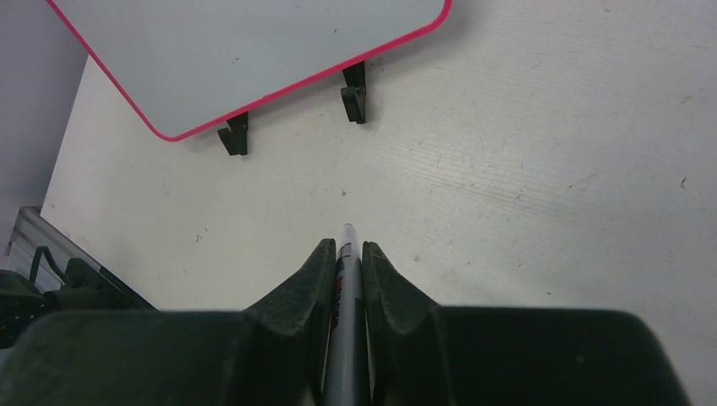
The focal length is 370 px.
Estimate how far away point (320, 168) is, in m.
0.370
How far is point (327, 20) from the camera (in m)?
0.310
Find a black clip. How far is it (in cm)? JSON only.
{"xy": [232, 135], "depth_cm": 39.4}
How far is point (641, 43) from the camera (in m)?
0.260
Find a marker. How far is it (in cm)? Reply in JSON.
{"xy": [347, 389], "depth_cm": 7.8}
